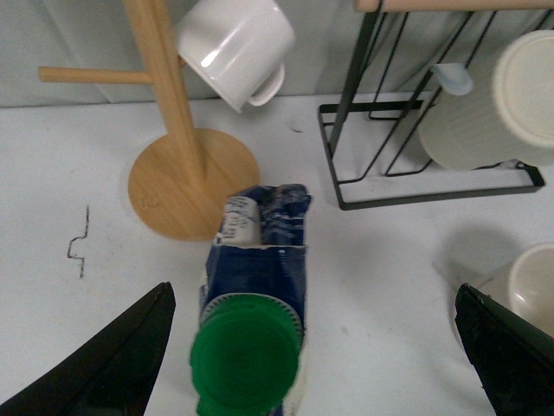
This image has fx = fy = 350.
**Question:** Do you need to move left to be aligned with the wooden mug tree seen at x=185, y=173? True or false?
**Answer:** true

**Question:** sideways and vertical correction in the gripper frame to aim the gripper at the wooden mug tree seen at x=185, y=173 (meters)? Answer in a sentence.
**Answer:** It's 0.089 m left and 0.053 m down in the gripper's frame.

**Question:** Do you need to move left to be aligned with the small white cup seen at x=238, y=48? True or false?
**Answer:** true

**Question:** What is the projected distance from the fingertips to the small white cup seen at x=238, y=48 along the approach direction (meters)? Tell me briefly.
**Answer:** 0.163 m in the pointing direction.

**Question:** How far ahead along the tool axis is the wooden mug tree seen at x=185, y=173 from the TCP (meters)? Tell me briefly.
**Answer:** 0.206 m forward.

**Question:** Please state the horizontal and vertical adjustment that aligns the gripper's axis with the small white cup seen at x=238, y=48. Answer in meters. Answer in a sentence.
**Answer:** To center the small white cup seen at x=238, y=48 on the tool axis, the gripper moves 0.033 m left and 0.051 m up.

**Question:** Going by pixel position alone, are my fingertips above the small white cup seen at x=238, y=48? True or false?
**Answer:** False.

